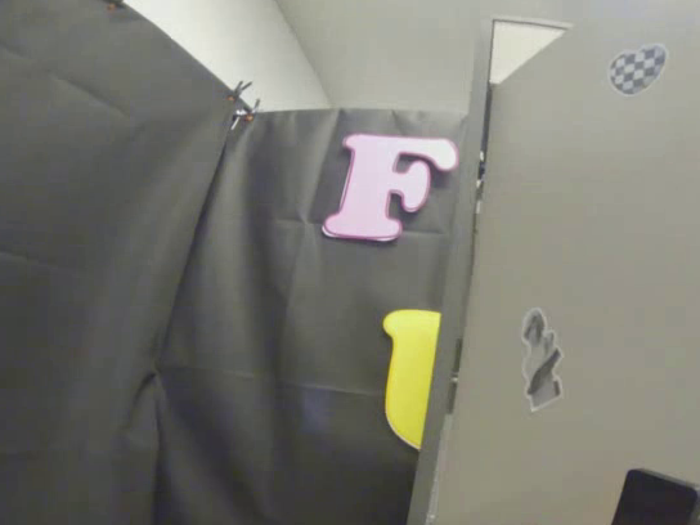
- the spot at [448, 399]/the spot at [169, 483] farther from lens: The spot at [169, 483]
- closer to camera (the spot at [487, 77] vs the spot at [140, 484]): The spot at [487, 77]
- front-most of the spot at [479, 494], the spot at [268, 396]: The spot at [479, 494]
